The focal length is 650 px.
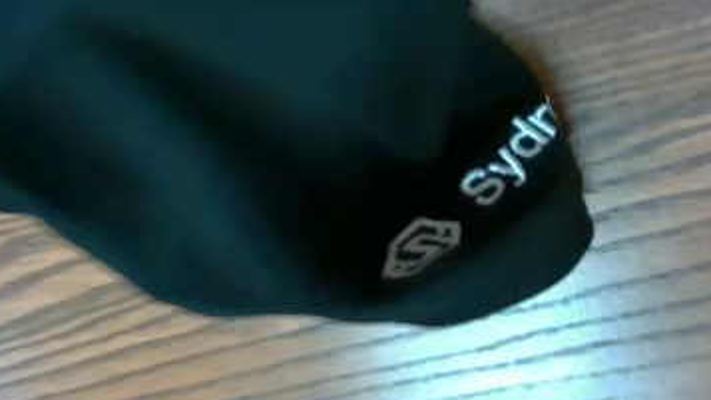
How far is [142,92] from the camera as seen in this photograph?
0.536 ft

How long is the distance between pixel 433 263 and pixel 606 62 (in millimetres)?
62

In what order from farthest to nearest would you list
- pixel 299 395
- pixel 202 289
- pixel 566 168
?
1. pixel 299 395
2. pixel 202 289
3. pixel 566 168

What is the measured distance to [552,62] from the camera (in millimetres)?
156

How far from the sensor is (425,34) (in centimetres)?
15.2

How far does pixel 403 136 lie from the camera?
16.0cm

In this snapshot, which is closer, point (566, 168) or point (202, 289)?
point (566, 168)

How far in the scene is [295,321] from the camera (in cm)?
19.6

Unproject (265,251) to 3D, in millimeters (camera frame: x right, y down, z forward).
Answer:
(-22, 13, 156)

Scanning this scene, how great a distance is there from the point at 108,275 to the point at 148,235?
0.047m

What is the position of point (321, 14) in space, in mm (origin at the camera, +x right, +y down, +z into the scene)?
(-8, -42, 154)

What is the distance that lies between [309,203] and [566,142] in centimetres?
6.2

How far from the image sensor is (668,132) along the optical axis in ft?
0.512

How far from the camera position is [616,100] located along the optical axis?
6.14 inches

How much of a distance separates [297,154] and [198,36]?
3.7 centimetres

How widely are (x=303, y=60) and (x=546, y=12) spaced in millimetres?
57

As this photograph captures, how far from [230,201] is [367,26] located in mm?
52

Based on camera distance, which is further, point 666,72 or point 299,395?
point 299,395

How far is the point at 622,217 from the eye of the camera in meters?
0.166

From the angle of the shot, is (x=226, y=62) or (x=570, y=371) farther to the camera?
(x=570, y=371)

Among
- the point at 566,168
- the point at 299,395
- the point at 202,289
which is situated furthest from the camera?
the point at 299,395

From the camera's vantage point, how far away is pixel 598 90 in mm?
156

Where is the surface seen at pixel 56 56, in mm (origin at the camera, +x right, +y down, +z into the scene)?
(-77, -37, 171)
